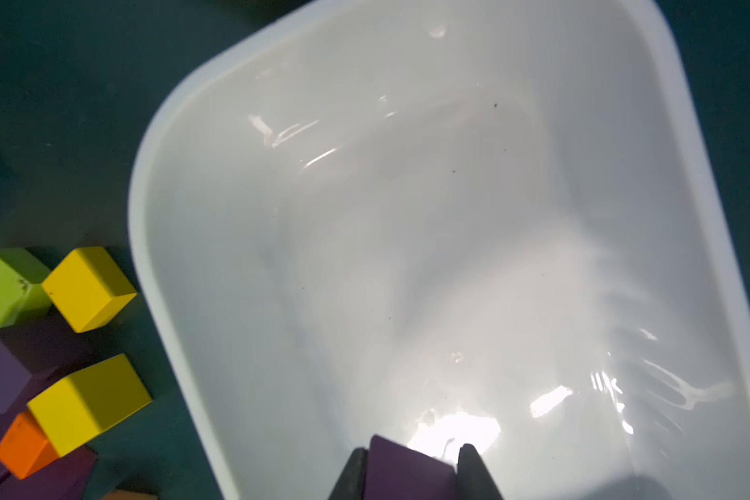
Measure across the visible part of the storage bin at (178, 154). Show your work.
True size ≈ 16.4 cm
Edges: (184, 398), (733, 252)
Apparent size = √((733 - 184)² + (398 - 252)²) = 568 px
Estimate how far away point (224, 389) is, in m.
0.12
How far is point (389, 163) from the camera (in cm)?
15.4
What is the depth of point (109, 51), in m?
0.17
